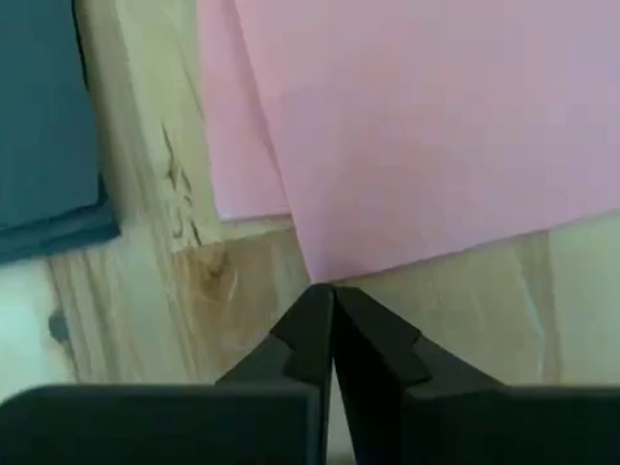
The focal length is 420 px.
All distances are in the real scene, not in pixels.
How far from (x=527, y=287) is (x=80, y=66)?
0.418ft

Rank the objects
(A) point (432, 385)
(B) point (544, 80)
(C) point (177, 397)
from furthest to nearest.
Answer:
(B) point (544, 80)
(A) point (432, 385)
(C) point (177, 397)

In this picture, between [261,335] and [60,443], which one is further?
[261,335]

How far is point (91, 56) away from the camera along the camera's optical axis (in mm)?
109

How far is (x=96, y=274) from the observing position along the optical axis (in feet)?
0.366

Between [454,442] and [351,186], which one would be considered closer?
[454,442]

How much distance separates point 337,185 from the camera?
0.105 m

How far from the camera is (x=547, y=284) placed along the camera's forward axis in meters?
0.103

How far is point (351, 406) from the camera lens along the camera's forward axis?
0.280 feet

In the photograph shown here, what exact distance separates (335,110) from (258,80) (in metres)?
0.021

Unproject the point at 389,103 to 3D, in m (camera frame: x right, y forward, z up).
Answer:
(0.019, 0.103, 0.032)

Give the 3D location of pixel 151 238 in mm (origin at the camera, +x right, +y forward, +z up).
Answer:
(-42, 110, -2)

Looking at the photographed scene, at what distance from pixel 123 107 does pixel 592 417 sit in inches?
4.49

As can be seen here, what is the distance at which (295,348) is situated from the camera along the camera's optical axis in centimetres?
6.8

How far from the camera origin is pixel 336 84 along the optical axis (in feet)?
0.342

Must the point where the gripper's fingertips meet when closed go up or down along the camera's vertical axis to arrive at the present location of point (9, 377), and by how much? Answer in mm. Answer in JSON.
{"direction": "down", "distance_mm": 23}

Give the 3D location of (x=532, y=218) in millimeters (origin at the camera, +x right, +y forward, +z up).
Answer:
(54, 102, 3)

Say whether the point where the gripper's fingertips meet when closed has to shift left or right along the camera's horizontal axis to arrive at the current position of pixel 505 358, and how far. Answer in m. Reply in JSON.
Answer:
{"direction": "right", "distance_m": 0.042}

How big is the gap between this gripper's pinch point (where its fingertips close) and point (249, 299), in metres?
0.023

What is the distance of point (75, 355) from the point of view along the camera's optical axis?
0.371ft

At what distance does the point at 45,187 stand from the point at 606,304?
14.7cm

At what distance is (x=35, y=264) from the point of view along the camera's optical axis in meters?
0.113

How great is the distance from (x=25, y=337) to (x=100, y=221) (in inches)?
1.65

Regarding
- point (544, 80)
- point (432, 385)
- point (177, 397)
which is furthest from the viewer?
point (544, 80)

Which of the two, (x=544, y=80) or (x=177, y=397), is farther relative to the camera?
(x=544, y=80)

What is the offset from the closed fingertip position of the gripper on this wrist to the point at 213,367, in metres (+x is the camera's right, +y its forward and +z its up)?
(-0.033, 0.001, -0.017)

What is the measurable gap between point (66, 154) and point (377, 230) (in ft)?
0.279
